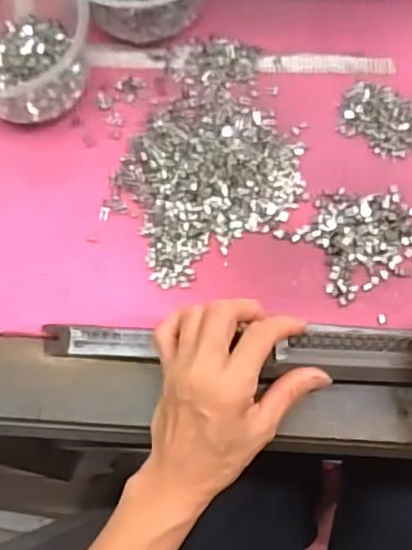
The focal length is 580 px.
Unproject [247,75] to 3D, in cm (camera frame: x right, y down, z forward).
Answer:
(3.5, -14.8, 49.2)

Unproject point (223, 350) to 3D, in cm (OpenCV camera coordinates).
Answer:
(1.1, 4.7, 36.1)

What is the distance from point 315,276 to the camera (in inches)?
16.51

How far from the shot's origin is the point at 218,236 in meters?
0.44

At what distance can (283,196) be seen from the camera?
44.5 cm

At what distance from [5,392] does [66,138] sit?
194 mm

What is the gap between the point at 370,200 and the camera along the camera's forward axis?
1.425 feet

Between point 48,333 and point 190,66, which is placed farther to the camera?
point 190,66

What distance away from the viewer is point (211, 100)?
1.585ft

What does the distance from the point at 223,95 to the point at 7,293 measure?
219 mm

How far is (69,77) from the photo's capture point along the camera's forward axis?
473 mm

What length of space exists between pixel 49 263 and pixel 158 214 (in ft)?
0.28

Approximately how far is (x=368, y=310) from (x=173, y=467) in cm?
17.4

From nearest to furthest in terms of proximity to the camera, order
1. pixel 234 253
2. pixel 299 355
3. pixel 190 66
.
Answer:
pixel 299 355, pixel 234 253, pixel 190 66

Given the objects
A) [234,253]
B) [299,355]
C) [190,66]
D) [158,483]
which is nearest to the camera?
[158,483]

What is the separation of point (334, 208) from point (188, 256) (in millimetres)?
112

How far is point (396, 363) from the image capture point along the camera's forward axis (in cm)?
38.4

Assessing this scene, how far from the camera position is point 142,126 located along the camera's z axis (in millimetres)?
479

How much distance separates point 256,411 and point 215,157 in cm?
19.1

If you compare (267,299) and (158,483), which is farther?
(267,299)

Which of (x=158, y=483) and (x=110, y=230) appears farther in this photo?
(x=110, y=230)

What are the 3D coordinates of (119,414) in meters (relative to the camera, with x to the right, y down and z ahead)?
(-0.061, 0.100, 0.415)

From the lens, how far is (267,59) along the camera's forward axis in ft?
1.64
